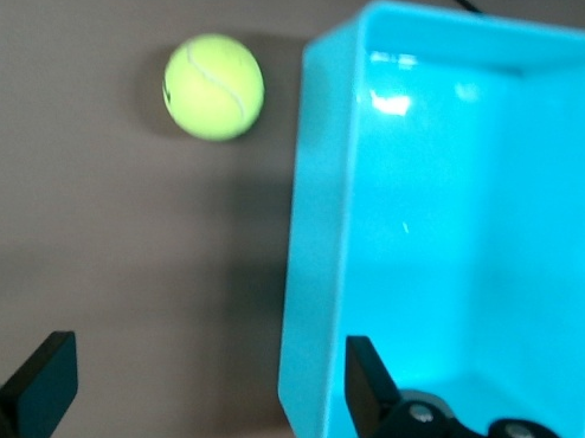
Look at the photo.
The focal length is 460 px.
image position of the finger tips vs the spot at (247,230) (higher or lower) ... lower
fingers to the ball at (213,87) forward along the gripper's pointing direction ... 0.115 metres
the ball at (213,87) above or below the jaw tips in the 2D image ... above
